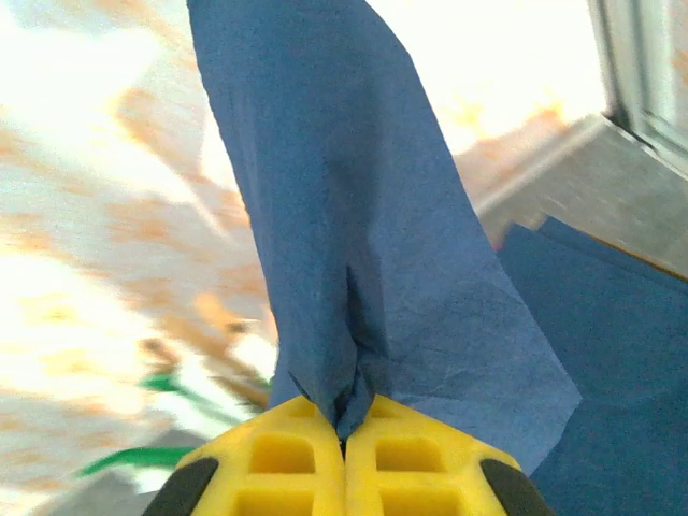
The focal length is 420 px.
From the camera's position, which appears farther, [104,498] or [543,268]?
[104,498]

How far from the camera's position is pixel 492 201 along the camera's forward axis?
0.450 metres

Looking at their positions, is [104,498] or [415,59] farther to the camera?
[104,498]

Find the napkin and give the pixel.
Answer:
(344, 215)

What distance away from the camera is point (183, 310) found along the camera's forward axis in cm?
45.9

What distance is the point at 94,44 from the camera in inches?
10.66

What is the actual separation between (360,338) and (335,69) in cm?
5.9

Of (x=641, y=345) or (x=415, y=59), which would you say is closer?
(x=641, y=345)

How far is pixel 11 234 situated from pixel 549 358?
1.334 feet

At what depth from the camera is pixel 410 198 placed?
10.9 cm

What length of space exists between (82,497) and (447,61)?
747mm

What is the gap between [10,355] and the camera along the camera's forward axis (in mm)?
436

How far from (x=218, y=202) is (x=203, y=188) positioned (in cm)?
1.9

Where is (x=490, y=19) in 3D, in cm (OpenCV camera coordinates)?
(11.3, -18.7, 33.1)

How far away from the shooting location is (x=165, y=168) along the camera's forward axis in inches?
13.46

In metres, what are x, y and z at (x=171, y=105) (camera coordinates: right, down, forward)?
(-0.131, -0.110, 0.310)

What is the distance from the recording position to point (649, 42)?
0.342 meters

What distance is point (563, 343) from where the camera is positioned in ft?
0.881
